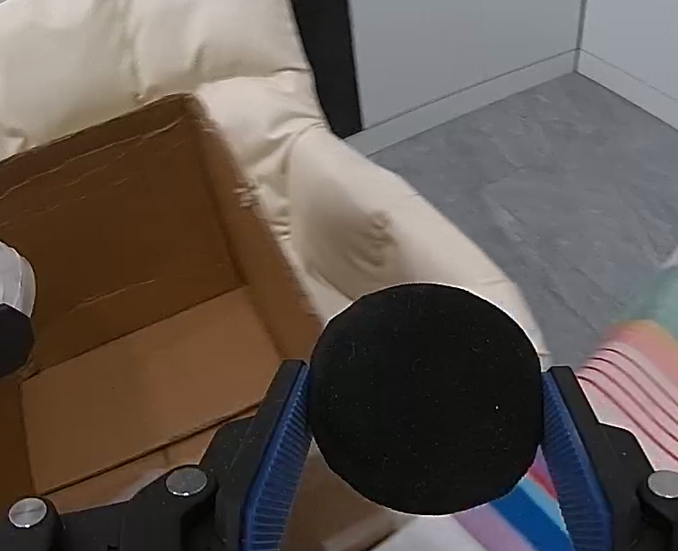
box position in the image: [130, 243]
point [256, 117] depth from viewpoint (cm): 52.5
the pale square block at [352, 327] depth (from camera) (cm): not in the image
